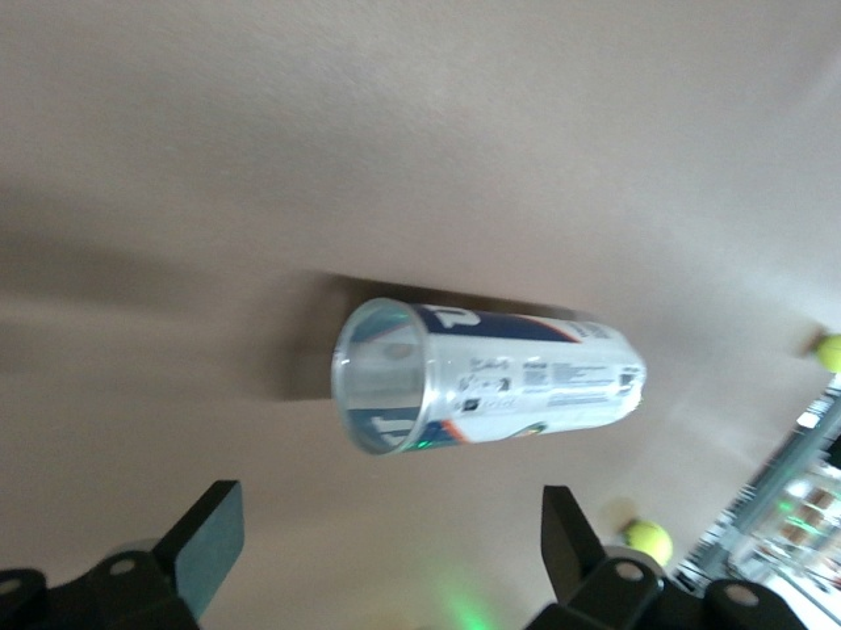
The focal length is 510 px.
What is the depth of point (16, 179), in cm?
16.0
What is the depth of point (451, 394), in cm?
23.4
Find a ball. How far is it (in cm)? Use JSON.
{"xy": [644, 537], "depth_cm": 77.4}
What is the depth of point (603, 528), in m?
0.731
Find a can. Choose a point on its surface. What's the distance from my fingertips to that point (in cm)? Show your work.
Where the fingertips would meet: at (392, 513), depth ≈ 16.4 cm
Can: at (427, 377), depth ≈ 22.5 cm
Forward = object depth - fingertip depth = 22.5 - 16.4 = 6.1 cm
Right of the fingertips ≈ 1.2 cm
Down from the fingertips ≈ -3.7 cm
Total distance = √(forward² + right² + down²) = √(6.1² + 1.2² + (-3.7)²) = 7.2 cm
